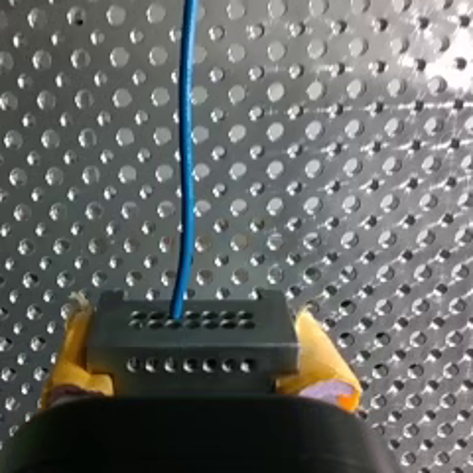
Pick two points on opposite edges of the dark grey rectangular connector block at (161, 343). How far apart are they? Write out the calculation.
Actual size ≈ 4.2 cm
Opposite edges: (87, 344), (296, 342)
Size in the image = √((296 − 87)² + (344 − 342)²) = 209 px
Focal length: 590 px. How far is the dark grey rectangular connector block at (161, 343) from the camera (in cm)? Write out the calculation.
Distance from the camera = focal length × actual size / size in the image = 590 × 4.2 / 209 = 11.9 cm
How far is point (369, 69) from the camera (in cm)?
30.1
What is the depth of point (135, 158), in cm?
31.8
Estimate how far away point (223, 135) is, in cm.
31.2
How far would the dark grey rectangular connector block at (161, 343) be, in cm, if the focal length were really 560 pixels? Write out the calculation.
Distance from the camera = focal length × actual size / size in the image = 560 × 4.2 / 209 = 11.3 cm
